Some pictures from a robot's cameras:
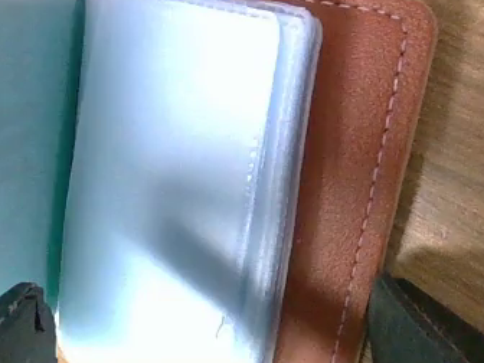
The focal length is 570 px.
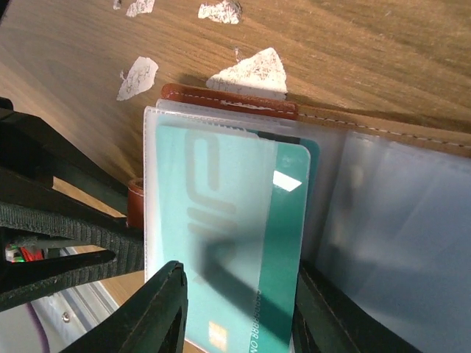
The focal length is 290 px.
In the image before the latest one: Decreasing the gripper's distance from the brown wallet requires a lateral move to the right.
